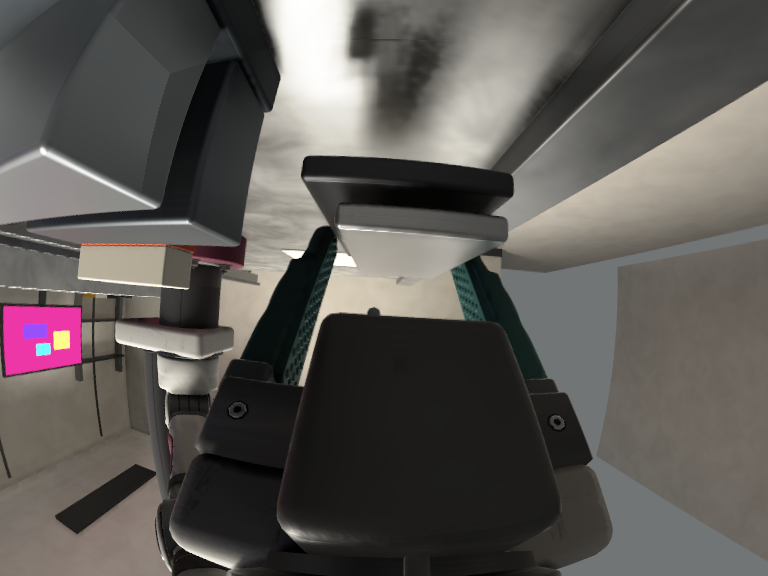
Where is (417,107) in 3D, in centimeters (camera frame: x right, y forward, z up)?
(1.6, 13.0, 8.4)

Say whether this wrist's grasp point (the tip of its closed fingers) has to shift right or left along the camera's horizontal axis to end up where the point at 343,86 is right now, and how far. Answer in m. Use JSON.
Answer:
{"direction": "left", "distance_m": 0.023}

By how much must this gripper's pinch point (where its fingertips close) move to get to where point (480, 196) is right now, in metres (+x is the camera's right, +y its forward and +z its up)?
(0.022, -0.084, 0.002)

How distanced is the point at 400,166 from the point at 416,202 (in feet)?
0.054

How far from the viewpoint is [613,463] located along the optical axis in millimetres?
3964

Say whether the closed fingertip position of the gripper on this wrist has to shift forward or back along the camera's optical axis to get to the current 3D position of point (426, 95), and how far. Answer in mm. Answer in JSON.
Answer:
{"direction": "back", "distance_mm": 47}

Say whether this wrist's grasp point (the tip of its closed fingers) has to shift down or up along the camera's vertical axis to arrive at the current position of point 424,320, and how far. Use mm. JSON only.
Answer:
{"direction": "down", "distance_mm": 28}

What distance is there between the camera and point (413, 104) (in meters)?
0.128

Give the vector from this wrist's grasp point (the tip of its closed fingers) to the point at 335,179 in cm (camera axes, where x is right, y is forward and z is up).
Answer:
(-1.8, -8.7, 0.6)

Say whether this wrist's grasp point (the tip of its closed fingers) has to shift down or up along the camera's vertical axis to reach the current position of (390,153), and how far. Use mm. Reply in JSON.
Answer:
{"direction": "up", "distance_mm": 58}

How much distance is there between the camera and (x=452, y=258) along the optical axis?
0.121 metres

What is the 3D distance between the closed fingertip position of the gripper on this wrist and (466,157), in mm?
71

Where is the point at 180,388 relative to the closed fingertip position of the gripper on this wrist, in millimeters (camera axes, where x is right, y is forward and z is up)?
(-314, 228, -175)

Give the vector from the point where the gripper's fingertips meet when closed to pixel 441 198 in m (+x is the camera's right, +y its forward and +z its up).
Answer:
(0.011, -0.078, 0.003)

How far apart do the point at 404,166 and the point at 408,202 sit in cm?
1.6

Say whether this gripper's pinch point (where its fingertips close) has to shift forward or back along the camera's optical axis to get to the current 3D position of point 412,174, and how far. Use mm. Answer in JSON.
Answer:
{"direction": "back", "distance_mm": 87}

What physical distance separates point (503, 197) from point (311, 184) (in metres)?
0.054

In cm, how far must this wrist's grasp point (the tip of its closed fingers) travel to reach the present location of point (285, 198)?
15.5

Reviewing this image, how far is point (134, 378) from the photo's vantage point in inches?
162.72

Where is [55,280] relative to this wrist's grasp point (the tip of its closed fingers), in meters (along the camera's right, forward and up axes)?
(-0.842, 0.328, -0.004)
